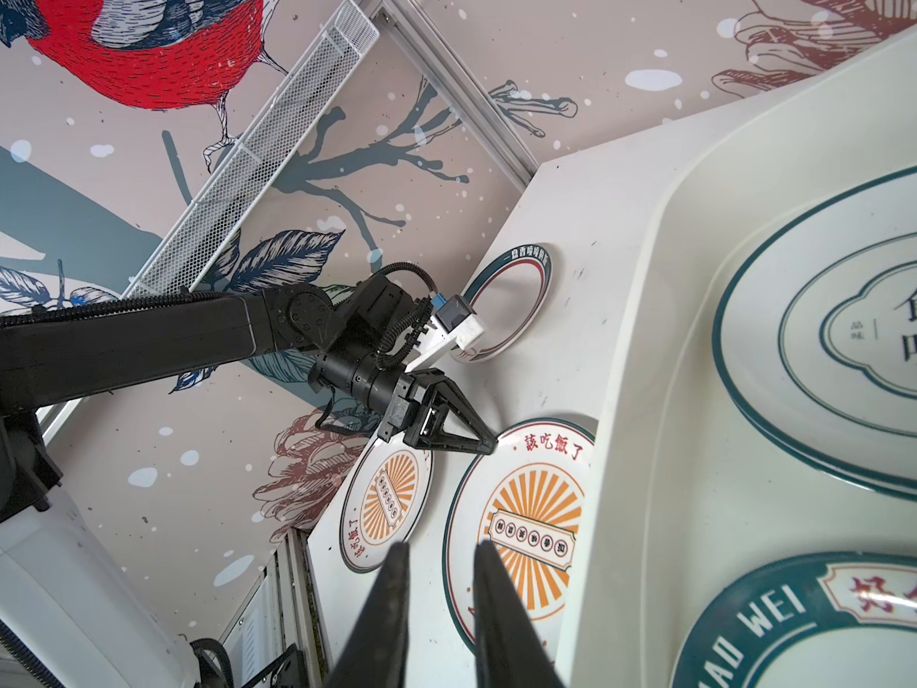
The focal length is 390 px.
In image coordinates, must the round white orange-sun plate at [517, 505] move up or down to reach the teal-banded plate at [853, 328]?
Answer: up
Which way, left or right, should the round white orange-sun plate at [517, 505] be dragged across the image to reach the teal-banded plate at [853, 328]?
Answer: right
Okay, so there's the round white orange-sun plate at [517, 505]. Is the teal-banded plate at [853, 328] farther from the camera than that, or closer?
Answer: closer
